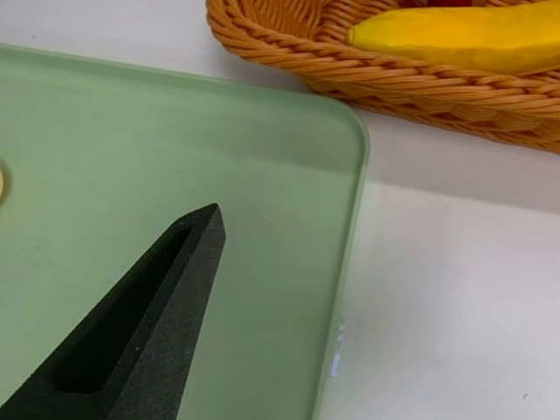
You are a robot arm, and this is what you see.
Give me the range from the camera to the spot at pixel column 491, row 255. Measure in cm.
Answer:
Approx. 30.1cm.
Next: the spot at pixel column 369, row 80 or the spot at pixel column 422, row 30, which is closer to the camera?
Answer:
The spot at pixel column 369, row 80.
Which object lies further away from the lens, the spot at pixel column 119, row 215 or the spot at pixel column 276, row 383?
Answer:
The spot at pixel column 119, row 215.
